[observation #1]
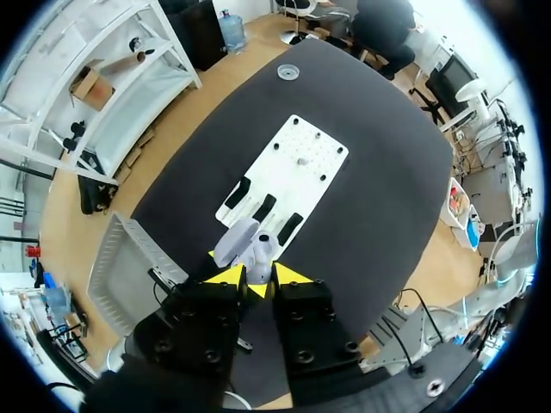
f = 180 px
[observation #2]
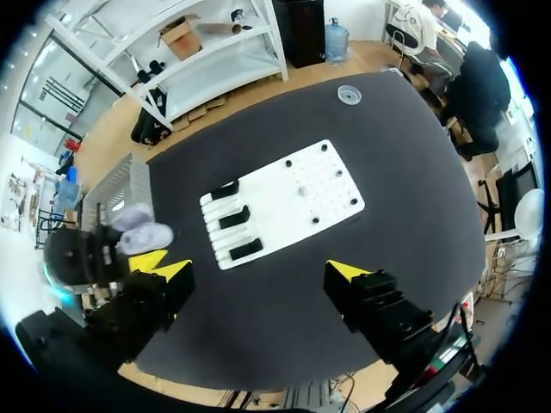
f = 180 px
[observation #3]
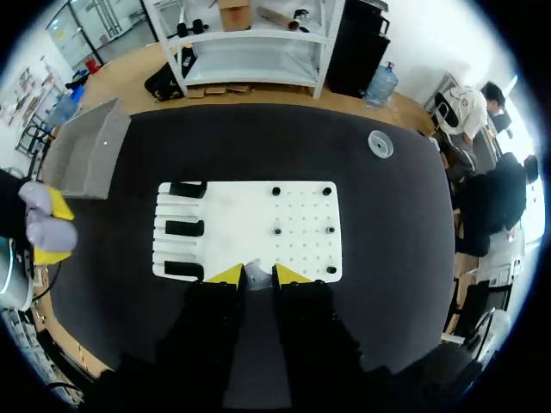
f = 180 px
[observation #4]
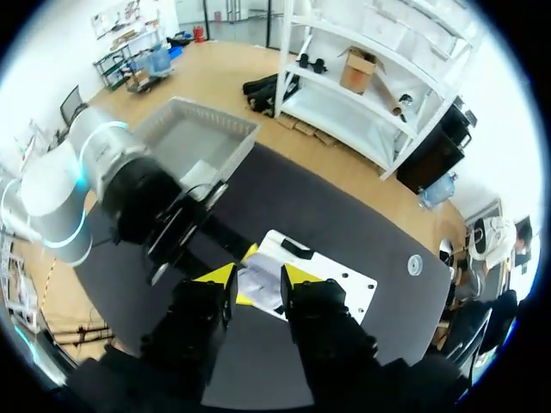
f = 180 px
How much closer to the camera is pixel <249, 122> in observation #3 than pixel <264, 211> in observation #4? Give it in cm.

9.3 cm

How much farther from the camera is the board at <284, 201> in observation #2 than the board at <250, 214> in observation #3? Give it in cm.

6.9 cm

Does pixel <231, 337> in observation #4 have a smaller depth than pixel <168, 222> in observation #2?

Yes

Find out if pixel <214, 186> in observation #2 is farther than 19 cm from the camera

Yes

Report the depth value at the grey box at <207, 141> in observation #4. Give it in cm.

Approximately 49.1 cm

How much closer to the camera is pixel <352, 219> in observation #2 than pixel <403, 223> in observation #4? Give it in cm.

88.1 cm

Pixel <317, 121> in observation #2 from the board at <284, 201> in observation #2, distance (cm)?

Approximately 19.8 cm

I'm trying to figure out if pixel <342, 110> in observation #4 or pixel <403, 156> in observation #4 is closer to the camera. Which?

Pixel <403, 156> in observation #4

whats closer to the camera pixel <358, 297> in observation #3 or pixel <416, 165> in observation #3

Pixel <358, 297> in observation #3

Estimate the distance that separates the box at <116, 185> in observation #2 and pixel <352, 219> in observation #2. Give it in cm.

Approximately 65.9 cm

